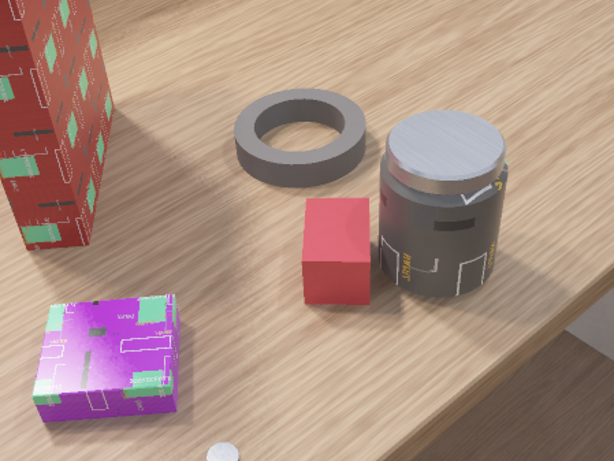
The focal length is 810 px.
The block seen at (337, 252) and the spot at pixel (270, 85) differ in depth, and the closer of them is the block seen at (337, 252).
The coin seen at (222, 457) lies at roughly 18.5 in from the camera.
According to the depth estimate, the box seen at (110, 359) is 19.5 in from the camera.
